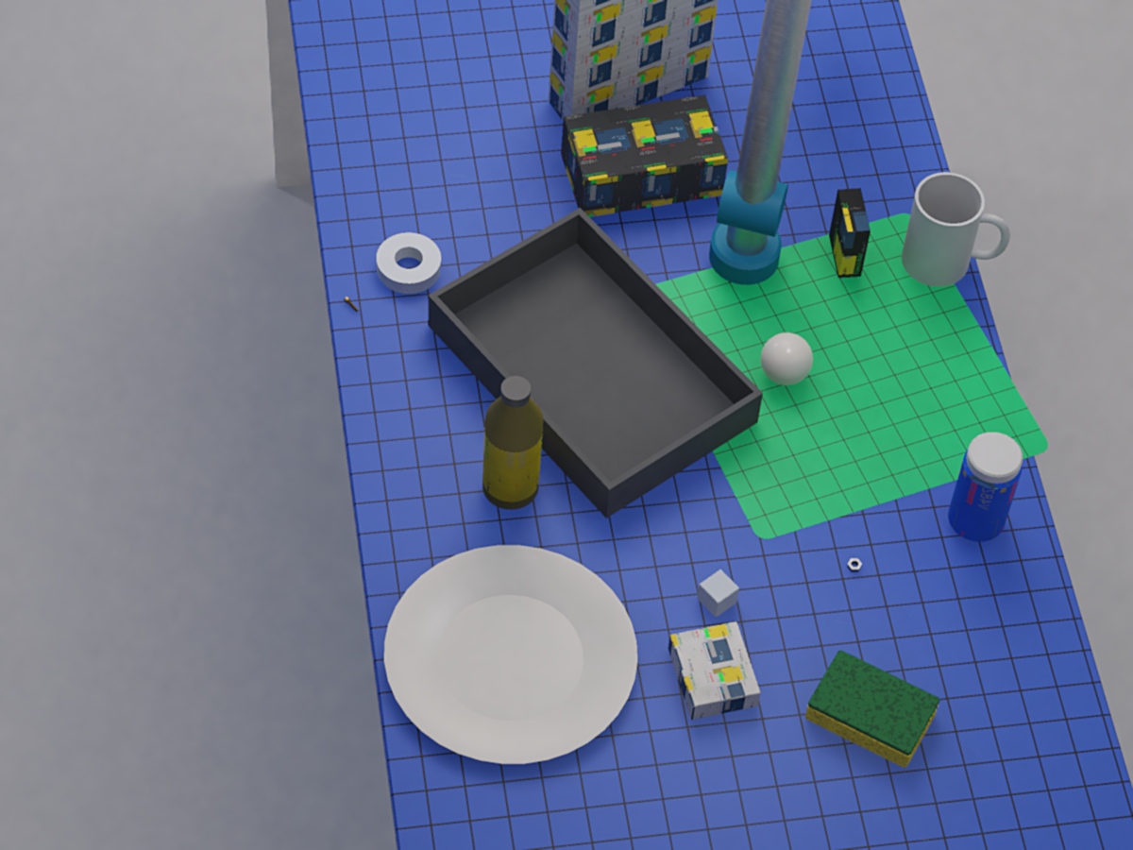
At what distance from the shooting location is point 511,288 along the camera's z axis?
123.95 inches

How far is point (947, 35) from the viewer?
447.2 centimetres

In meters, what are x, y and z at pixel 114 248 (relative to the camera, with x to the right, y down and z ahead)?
(-0.661, -0.258, 4.145)

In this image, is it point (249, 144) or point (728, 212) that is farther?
point (249, 144)

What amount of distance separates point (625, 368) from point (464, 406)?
7.21 inches

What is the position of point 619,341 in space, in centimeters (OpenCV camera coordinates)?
(5.9, -9.2, 311.3)

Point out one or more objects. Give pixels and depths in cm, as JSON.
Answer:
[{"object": "block", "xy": [718, 593], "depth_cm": 290.0}, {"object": "plate", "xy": [510, 654], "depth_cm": 287.6}]

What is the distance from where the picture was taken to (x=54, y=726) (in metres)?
3.685

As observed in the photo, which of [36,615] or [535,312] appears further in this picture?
[36,615]

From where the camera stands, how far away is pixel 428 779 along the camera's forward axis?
9.165 feet

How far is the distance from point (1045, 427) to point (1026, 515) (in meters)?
1.051

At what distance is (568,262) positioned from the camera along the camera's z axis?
3174mm

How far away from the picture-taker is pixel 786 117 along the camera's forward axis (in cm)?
300.2

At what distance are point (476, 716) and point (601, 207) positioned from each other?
669 millimetres

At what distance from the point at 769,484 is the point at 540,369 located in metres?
0.283

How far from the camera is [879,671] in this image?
285.2 cm

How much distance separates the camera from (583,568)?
292.8 cm

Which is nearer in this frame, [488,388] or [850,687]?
[850,687]
